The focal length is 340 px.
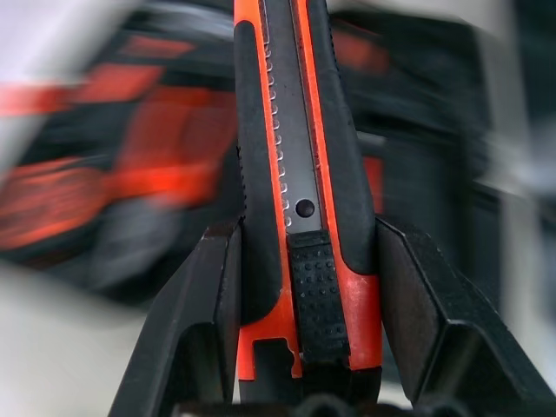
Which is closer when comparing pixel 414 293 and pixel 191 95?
pixel 414 293

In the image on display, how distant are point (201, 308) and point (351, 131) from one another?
6.7 centimetres

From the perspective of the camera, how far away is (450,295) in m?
0.062

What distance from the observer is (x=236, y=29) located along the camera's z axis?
0.116m

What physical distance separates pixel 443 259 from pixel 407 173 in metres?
0.137

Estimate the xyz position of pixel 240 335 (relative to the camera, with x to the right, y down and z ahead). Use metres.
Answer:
(-0.009, 0.031, 0.085)

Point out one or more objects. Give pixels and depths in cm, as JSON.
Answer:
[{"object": "orange-and-black utility knife", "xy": [299, 156], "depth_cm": 9.9}]

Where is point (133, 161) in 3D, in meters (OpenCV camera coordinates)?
(-0.083, -0.028, 0.195)

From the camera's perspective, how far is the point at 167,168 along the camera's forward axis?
192mm

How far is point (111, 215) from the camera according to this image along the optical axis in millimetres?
180

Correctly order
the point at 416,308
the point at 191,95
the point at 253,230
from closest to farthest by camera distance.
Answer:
the point at 416,308, the point at 253,230, the point at 191,95

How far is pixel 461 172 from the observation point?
0.641ft

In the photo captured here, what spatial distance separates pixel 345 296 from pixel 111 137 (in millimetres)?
177

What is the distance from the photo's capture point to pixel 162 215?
0.178 metres

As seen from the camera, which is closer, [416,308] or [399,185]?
[416,308]

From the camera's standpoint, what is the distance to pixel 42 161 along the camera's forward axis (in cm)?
19.8

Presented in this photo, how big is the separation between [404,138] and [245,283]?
0.158 m

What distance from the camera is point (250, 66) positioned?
0.362ft
